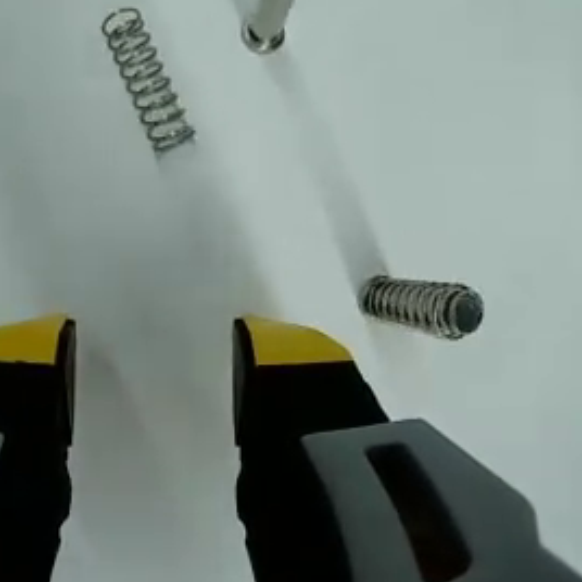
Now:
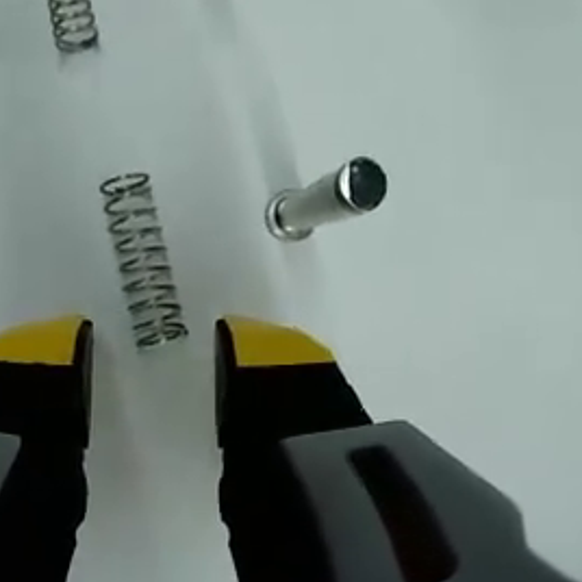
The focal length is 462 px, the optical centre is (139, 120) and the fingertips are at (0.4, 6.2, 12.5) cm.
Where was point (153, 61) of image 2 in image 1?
out of view
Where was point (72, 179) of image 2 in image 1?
[73, 53]
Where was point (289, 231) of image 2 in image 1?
[264, 44]
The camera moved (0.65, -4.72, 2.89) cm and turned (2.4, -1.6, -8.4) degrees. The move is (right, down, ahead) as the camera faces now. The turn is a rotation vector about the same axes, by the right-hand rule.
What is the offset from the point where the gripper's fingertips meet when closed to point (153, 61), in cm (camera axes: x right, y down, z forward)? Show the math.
Match in image 1: out of view, so can't triangulate
Depth ≈ 15.8 cm
Right of the camera = (x − centre x) × depth / focal length = (153 − 139) × 15.8 / 462 = 0.5 cm
Down from the camera = (y − centre y) × depth / focal length = (61 − 120) × 15.8 / 462 = -2.0 cm
Offset = (right, down, depth) − fingertips = (0.5, -2.0, 15.8) − (0.4, 6.2, 12.5) = (0.1, -8.2, 3.3) cm
Between the fingers? no
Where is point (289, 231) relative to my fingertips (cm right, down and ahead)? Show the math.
Match in image 1: (264, 44)
Lens distortion: small
Without the rotation = (264, 44) rotated by (-2.4, 1.6, 8.4) degrees = (286, 83)
Parallax in y = 83 − 231 = -148 px
Pixels from centre = 83 − 120 = -37 px
Depth = (focal length × move down − pixels from centre × move ahead) / parallax = (462 × (-4.72) − (-37) × 2.89) / (-148) = (-2180.64 − (-106.93)) / (-148) = -2073.71 / (-148) = 14.0 cm
Right of the camera ≈ 4.9 cm
Down from the camera ≈ 3.6 cm
Offset = (right, down, depth) − fingertips = (4.9, 3.6, 14.0) − (0.4, 6.2, 12.5) = (4.5, -2.6, 1.5) cm
Between the fingers? no
